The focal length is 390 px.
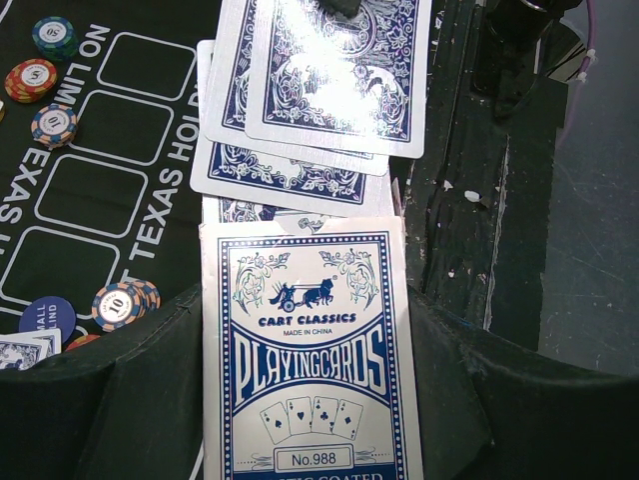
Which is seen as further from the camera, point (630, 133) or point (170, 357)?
point (630, 133)

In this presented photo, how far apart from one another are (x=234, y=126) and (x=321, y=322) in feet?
0.232

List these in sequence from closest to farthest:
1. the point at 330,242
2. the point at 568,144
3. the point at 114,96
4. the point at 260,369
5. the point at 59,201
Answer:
1. the point at 260,369
2. the point at 330,242
3. the point at 59,201
4. the point at 114,96
5. the point at 568,144

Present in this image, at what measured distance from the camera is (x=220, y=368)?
71mm

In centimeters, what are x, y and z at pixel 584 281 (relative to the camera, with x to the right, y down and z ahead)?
(28.3, 4.0, 40.2)

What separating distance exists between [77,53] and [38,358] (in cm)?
32.0

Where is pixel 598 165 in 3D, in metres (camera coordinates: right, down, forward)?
(0.327, -0.089, 0.441)

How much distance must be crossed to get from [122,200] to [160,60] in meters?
0.167

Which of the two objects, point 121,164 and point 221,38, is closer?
point 221,38

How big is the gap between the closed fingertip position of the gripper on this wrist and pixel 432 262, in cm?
28.1

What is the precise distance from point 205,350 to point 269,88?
88mm

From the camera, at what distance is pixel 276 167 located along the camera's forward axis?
130mm

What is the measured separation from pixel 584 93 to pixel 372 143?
1.573 ft

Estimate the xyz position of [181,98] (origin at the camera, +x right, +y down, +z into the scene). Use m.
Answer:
(-0.141, -0.155, 0.418)

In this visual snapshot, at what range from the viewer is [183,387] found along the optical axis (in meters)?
0.039

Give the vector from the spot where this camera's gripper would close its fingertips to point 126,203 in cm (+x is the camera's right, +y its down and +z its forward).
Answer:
(-18.1, -5.7, 23.3)

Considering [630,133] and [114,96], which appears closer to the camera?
[114,96]

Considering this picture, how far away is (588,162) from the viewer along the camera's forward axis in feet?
1.448

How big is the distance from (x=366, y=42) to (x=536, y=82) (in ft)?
1.418

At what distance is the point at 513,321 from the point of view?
38.3 centimetres

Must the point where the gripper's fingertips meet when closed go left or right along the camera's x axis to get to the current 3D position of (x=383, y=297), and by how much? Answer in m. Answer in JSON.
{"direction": "right", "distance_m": 0.024}

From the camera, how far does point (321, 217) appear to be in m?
0.127

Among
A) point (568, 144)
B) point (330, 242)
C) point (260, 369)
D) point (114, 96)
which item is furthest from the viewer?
point (568, 144)

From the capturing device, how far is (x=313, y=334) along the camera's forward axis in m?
0.117

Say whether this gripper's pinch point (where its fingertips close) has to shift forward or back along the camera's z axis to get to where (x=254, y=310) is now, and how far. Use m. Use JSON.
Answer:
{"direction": "back", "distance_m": 0.031}

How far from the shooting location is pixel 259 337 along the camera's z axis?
0.301ft

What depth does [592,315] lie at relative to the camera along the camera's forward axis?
1.288ft
